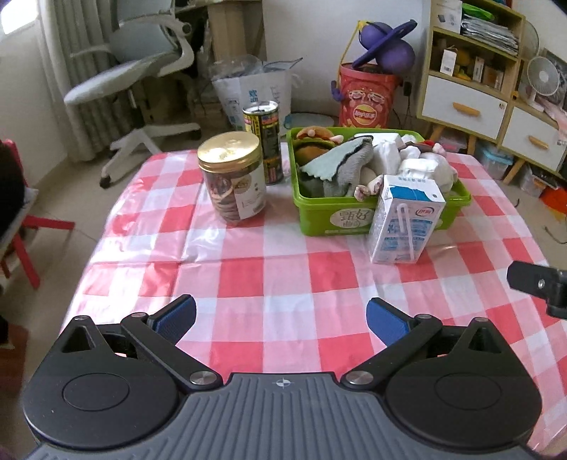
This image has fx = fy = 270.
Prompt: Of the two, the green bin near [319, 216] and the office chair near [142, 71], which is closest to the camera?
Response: green bin

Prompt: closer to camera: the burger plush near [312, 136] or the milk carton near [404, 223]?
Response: milk carton

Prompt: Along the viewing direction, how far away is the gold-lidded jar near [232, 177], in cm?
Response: 31.3

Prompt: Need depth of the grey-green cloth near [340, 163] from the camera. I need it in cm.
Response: 29.8

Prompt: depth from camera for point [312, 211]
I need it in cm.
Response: 31.5

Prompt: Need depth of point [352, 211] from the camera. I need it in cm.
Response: 31.4

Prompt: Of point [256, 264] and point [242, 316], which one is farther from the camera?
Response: point [256, 264]

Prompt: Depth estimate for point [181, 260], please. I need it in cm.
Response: 33.7

